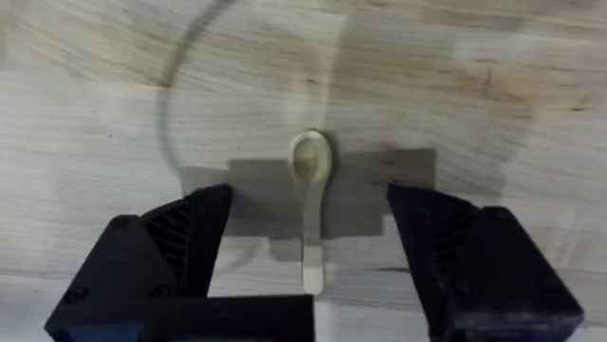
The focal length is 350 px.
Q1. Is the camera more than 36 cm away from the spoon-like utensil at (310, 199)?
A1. No

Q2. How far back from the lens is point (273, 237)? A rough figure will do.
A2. 22 cm

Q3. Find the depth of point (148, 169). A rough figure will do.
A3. 21 cm

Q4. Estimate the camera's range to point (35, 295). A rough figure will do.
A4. 24 cm

